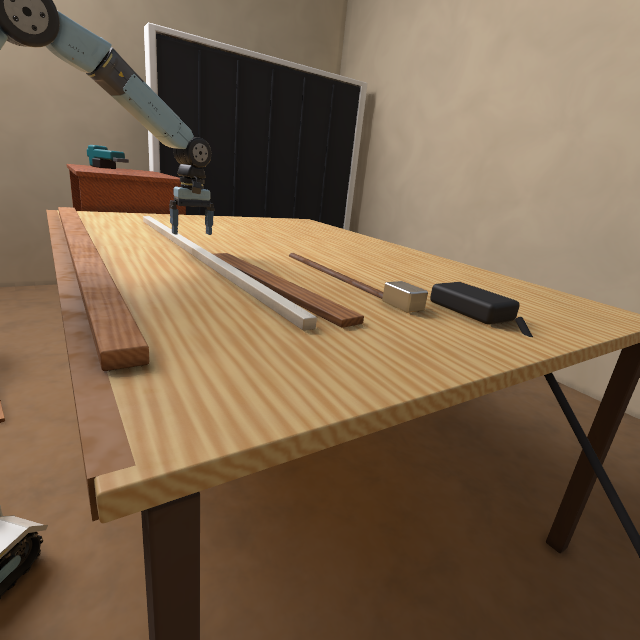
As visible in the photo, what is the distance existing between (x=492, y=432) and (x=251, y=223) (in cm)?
154.7

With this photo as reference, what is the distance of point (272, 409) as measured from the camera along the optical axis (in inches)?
19.42

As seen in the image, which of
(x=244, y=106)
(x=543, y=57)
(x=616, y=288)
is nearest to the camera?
(x=616, y=288)

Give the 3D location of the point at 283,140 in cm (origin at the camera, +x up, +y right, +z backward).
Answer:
(144.4, -29.4, -324.0)

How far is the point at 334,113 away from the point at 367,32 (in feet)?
2.80

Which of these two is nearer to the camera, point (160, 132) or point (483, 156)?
point (160, 132)

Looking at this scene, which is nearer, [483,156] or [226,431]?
[226,431]

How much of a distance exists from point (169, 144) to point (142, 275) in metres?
0.39

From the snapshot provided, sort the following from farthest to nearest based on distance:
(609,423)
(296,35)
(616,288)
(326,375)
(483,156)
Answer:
1. (296,35)
2. (483,156)
3. (616,288)
4. (609,423)
5. (326,375)

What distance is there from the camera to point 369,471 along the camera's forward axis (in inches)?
61.14

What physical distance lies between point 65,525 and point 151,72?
263.6 centimetres

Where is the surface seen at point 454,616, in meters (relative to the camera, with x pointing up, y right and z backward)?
(-0.782, 0.355, -1.062)

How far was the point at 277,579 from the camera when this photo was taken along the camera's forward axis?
1107 millimetres

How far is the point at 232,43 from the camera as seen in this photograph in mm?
3321

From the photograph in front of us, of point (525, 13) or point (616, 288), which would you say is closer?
point (616, 288)

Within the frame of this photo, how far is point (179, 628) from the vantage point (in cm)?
45.4

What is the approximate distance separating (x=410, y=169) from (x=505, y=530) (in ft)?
9.03

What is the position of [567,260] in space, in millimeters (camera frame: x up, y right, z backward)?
(350, 1457, -2371)

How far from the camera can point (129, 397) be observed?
0.49m

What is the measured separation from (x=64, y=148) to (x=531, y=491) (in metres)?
3.59

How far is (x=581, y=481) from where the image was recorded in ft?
3.95

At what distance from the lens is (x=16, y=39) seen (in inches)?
30.73

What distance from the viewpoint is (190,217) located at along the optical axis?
2011 millimetres
